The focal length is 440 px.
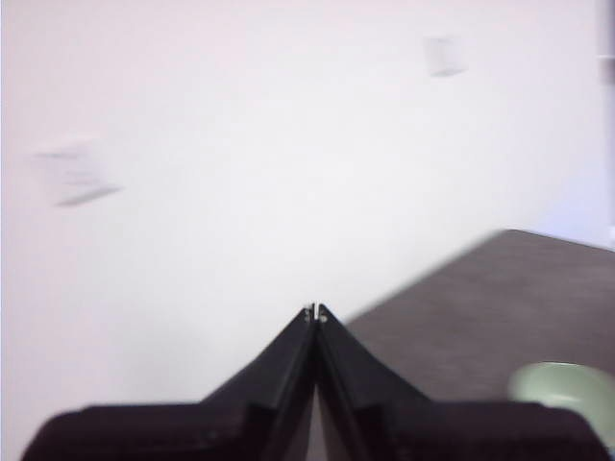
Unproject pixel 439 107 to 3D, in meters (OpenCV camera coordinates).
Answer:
(0.290, -0.288, 1.014)

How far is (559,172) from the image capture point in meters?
1.305

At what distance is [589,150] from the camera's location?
4.468ft

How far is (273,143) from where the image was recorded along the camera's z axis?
2.729ft

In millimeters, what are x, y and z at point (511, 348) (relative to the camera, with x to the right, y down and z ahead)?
(374, 223, 833)

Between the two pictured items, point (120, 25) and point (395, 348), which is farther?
point (395, 348)

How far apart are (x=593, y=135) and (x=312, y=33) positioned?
1021 mm

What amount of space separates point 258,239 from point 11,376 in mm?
465

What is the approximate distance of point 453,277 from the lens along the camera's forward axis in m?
1.110

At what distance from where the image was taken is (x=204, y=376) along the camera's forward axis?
0.882 meters

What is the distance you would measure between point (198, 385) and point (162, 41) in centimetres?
63.9

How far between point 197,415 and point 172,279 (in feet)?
2.570

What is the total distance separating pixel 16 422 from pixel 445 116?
104.3cm

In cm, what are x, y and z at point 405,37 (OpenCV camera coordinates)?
(19.3, -40.7, 92.3)

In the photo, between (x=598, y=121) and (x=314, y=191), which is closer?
(x=314, y=191)

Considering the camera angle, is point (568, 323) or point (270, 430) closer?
point (270, 430)

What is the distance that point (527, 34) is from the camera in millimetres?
1091

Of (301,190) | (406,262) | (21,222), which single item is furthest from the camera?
(406,262)

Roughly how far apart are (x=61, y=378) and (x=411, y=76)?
2.937 feet

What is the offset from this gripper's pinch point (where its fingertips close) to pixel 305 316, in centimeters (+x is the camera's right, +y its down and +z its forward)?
(-0.4, -0.6, -0.3)

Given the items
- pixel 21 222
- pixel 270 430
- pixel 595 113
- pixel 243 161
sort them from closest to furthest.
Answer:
1. pixel 270 430
2. pixel 21 222
3. pixel 243 161
4. pixel 595 113

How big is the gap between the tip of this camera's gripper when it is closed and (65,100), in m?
0.676

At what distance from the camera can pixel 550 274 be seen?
3.342ft

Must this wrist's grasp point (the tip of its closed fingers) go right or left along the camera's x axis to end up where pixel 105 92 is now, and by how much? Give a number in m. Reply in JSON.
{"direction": "left", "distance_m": 0.320}

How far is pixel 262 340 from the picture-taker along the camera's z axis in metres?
0.934

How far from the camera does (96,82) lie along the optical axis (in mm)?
660

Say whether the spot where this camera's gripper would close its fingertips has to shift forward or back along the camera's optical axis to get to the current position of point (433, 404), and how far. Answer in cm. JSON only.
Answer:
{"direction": "back", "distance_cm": 6.5}
